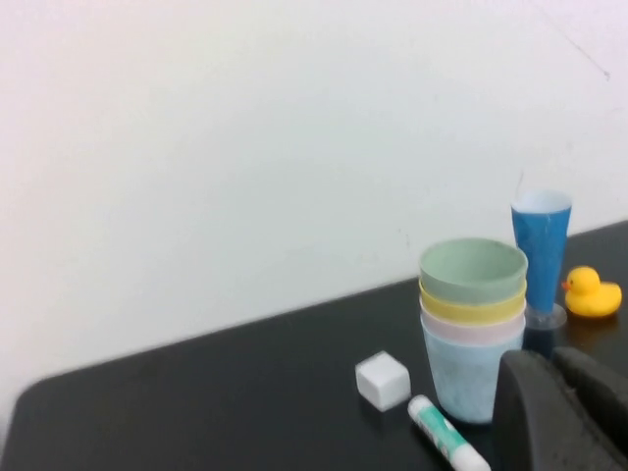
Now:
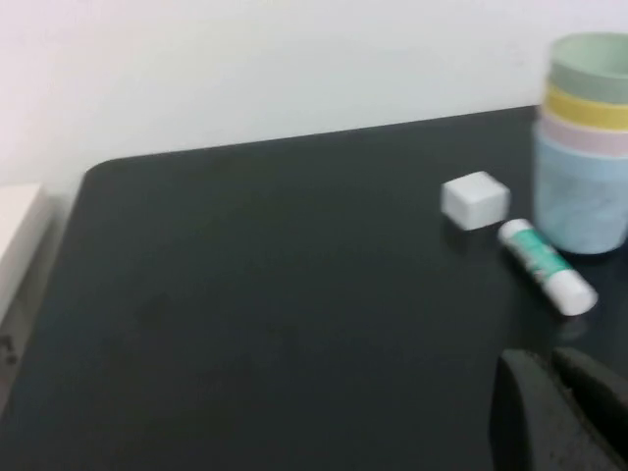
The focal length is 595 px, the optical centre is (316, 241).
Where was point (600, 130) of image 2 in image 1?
[467, 325]
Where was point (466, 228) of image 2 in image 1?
[380, 408]
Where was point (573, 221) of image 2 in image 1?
[465, 396]
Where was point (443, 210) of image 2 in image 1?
[359, 390]
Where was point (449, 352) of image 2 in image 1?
out of view
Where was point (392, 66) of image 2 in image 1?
[299, 258]
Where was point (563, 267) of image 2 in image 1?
[462, 442]
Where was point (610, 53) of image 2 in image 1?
[467, 257]
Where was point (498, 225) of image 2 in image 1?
[406, 402]
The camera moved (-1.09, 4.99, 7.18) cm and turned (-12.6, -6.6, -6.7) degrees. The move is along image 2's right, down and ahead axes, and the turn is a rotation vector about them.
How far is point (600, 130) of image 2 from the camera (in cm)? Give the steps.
Same point in image 1: (467, 325)
Lens distortion: small
With the camera's turn undone = (467, 325) rotated by (12.6, 6.6, 6.7) degrees = (537, 216)
Shift in y = 216 − 130 = 86 px
Pixels from centre = 216 − 241 = -25 px
Depth = (focal length × move down − pixels from centre × move ahead) ÷ shift = (595 × 4.99 − (-25) × 7.18) ÷ 86 = (2969.05 − (-179.5)) ÷ 86 = 3148.55 ÷ 86 = 36.6 cm
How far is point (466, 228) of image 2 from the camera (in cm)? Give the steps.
Same point in image 1: (380, 408)
Lens distortion: small
With the camera's turn undone = (380, 408) rotated by (12.6, 6.6, 6.7) degrees = (435, 285)
Shift in y = 285 − 228 = 57 px
Pixels from centre = 285 − 241 = 44 px
Depth = (focal length × move down − pixels from centre × move ahead) ÷ shift = (595 × 4.99 − 44 × 7.18) ÷ 57 = (2969.05 − 315.92) ÷ 57 = 2653.13 ÷ 57 = 46.5 cm
